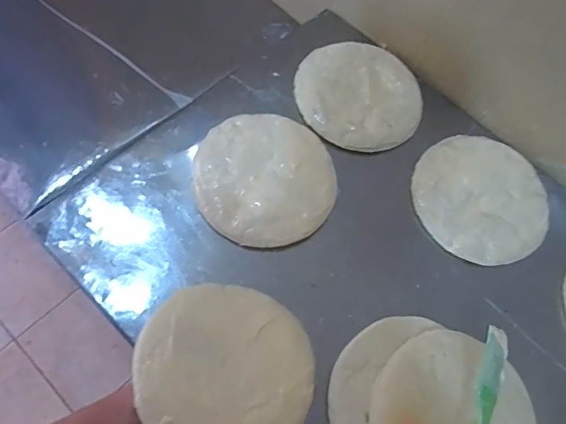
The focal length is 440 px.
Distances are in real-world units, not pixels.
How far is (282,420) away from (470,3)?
61.7cm

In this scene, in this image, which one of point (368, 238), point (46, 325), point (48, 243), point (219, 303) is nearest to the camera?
point (219, 303)

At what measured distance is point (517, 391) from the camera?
0.53 m

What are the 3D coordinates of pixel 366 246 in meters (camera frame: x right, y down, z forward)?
(0.116, 0.048, 0.619)

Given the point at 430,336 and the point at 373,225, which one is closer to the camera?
the point at 430,336

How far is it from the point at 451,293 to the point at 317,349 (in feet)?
0.68

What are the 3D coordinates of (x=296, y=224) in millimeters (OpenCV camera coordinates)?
(19, 16, 595)

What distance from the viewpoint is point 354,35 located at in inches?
30.54

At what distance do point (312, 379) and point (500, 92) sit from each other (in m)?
0.50

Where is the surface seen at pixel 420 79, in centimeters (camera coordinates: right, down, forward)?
(23.0, -22.2, 74.3)

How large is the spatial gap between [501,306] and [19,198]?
709mm

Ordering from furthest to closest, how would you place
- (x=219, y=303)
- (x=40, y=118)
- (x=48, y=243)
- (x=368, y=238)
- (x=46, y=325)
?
(x=46, y=325) > (x=40, y=118) > (x=368, y=238) > (x=48, y=243) > (x=219, y=303)

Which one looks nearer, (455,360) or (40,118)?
(455,360)

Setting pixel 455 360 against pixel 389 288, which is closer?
pixel 455 360

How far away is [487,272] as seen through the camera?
2.080 ft

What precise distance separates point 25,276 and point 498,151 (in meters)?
1.30

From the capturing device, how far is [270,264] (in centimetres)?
59.5

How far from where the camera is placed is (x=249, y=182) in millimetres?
612

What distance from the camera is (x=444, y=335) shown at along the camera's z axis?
54.3 centimetres

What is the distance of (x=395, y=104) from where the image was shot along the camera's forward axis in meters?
0.70

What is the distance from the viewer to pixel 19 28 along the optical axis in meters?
0.80

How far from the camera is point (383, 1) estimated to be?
73.9cm

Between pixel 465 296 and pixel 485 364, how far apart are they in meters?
0.19
